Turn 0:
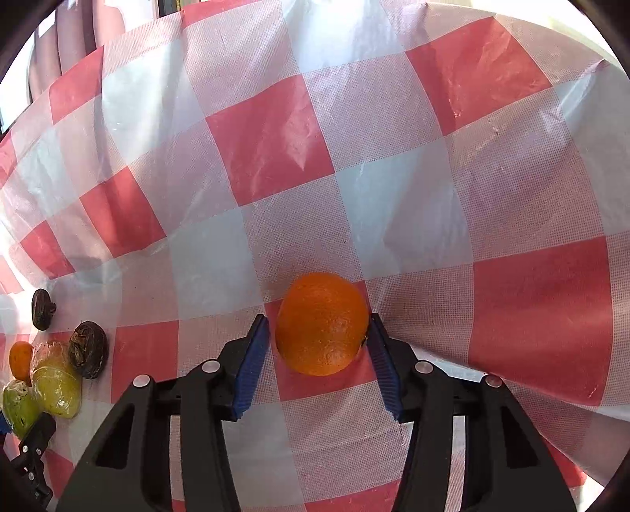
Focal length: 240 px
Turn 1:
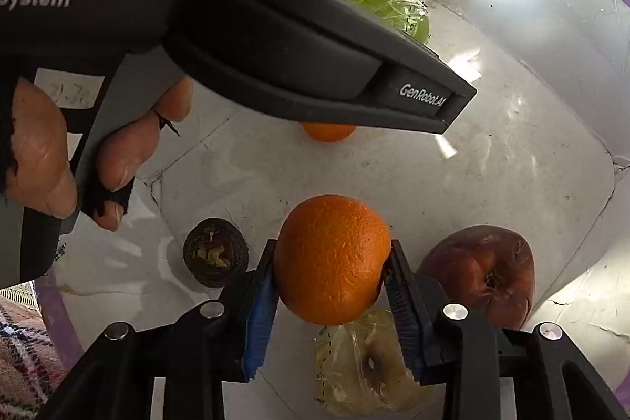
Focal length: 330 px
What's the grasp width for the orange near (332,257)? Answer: 3.4 cm
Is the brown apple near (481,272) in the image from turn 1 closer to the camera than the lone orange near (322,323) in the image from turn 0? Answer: no
